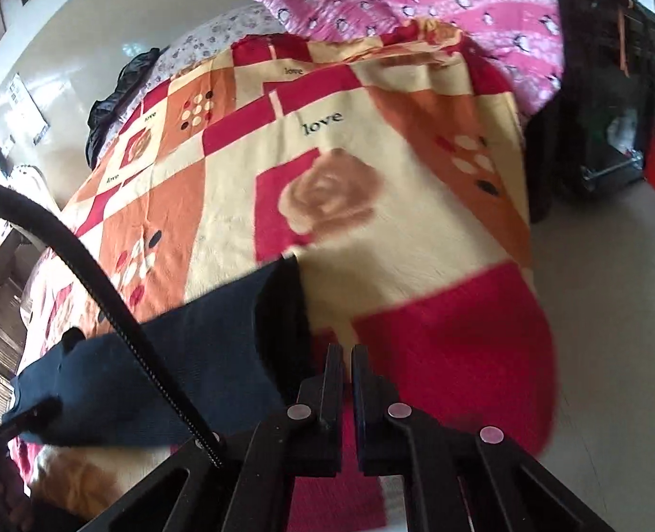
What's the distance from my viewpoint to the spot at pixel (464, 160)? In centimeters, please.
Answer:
32.8 centimeters
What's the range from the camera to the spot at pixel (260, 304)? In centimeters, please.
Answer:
16.9 centimeters
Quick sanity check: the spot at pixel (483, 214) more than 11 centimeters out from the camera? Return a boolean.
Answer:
true
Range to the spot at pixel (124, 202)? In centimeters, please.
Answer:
43.4 centimeters
